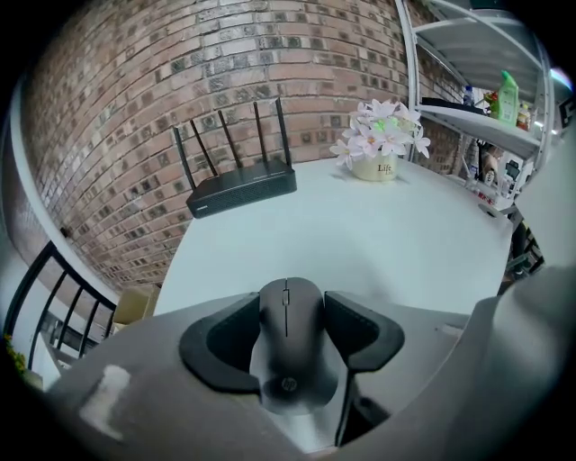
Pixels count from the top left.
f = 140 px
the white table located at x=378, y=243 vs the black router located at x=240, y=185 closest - The white table
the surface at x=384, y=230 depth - 17.7 centimeters
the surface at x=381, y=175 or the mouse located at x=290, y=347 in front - The mouse located at x=290, y=347
